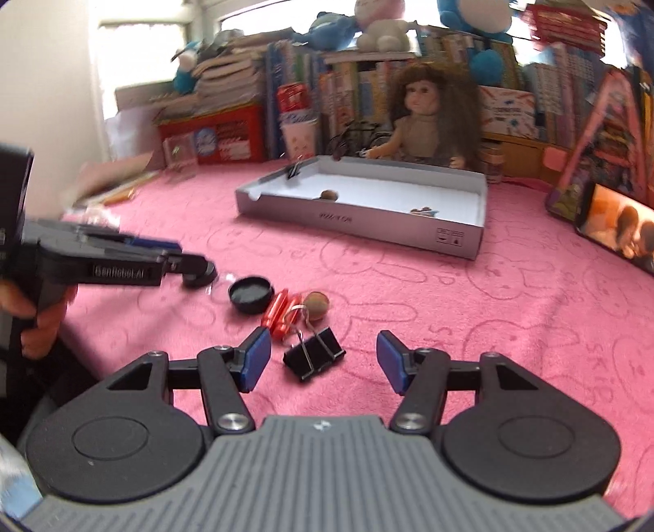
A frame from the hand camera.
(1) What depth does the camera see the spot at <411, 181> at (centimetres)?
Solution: 48.4 centimetres
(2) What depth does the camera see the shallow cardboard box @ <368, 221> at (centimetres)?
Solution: 30.8 centimetres
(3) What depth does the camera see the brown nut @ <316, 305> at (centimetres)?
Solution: 20.9 centimetres
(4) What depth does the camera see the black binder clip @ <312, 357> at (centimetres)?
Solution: 17.3 centimetres
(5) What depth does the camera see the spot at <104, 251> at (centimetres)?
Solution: 15.9 centimetres
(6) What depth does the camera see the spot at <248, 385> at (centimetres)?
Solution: 9.1 centimetres
